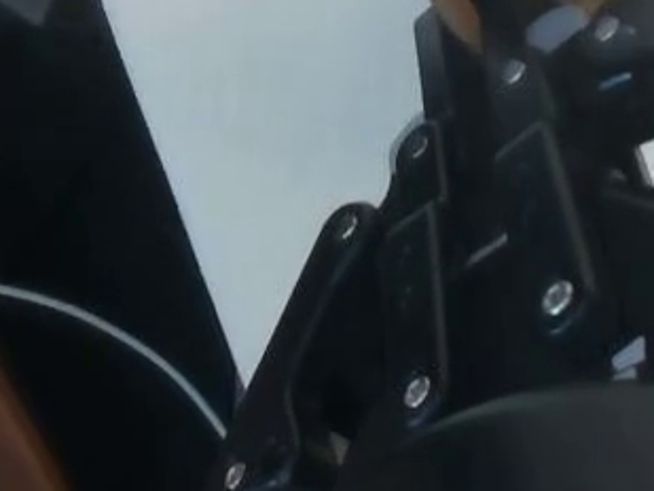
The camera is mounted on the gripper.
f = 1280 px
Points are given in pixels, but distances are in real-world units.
Let me check the distance from the spot at pixel column 261, row 79 to the spot at pixel column 111, row 377. Reply in plain English.
~361 mm

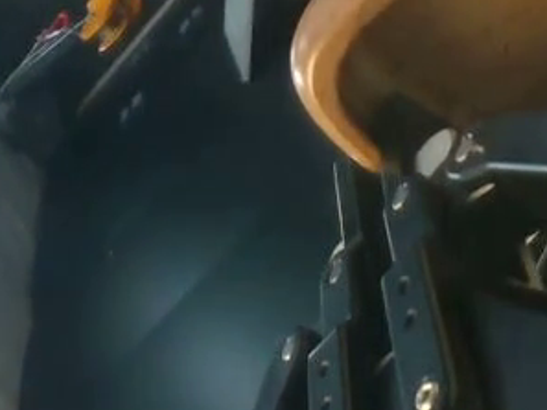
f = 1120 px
Let me check the distance from the spot at pixel column 120, row 125 to the spot at pixel column 126, row 247. Reply in plain English.
~832 mm

